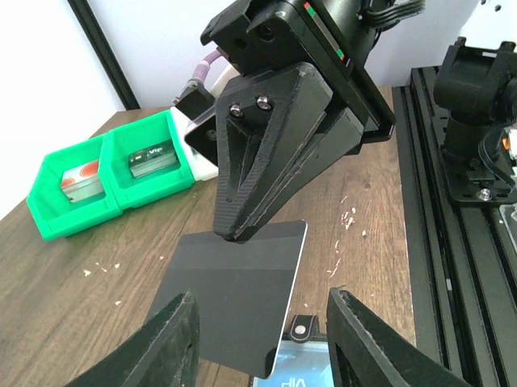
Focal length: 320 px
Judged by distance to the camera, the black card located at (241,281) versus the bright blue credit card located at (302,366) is closer.
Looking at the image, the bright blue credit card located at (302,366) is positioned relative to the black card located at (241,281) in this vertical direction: down.
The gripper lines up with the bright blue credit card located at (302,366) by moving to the right.
